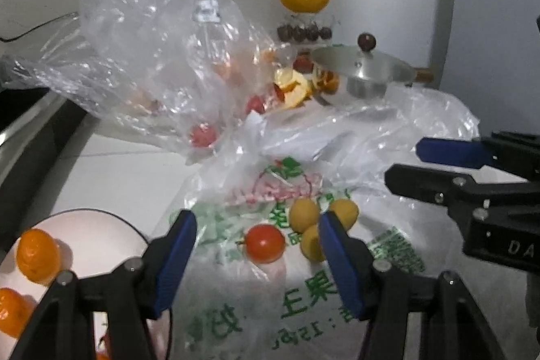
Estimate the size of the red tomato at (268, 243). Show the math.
Physical size ≈ 2.8 cm
Edge pixels: (244, 243), (285, 243)
Apparent size = 285 - 244 = 41 px
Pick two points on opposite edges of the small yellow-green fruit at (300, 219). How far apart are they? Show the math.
Physical size ≈ 2.6 cm
Edge pixels: (295, 231), (311, 200)
Apparent size = √((311 - 295)² + (231 - 200)²) = 35 px
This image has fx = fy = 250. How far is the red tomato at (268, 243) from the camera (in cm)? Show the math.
Distance = focal length × physical size / apparent size = 250 × 2.8 / 41 = 17.1 cm
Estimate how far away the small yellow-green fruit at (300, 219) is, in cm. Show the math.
Distance = focal length × physical size / apparent size = 250 × 2.6 / 35 = 18.6 cm
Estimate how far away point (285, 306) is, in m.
0.141
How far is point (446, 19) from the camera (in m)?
0.591
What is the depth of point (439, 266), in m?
0.144
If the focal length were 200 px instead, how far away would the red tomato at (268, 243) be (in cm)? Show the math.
Distance = focal length × physical size / apparent size = 200 × 2.8 / 41 = 13.7 cm
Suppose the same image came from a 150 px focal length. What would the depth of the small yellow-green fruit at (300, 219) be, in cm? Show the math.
Distance = focal length × physical size / apparent size = 150 × 2.6 / 35 = 11.1 cm
